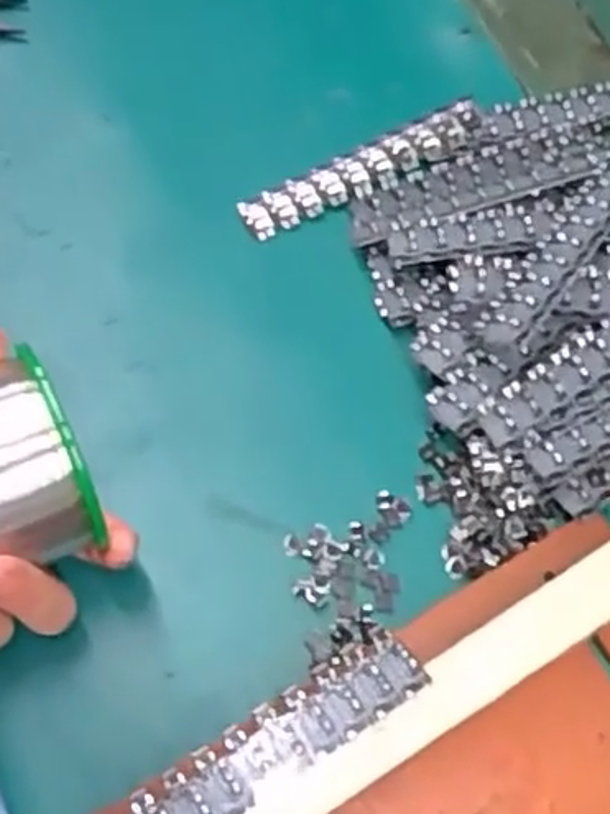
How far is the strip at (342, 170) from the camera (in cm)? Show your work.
Edge pixels: (243, 225), (479, 116)
Physical span ~ 10.6 cm
Span in pixels = sqrt((479 - 243)**2 + (225 - 116)**2) = 260 px
Focal length ~ 1050 px
Depth = focal length * physical span / span in pixels = 1050 * 10.6 / 260 = 42.8 cm
